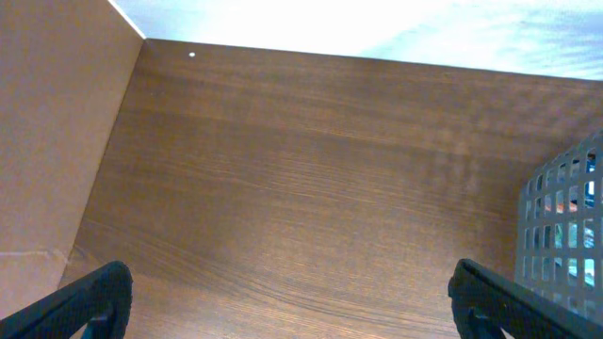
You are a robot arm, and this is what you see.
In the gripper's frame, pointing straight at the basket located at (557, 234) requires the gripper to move down.
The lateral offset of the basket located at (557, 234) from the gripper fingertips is 28.2 cm right.
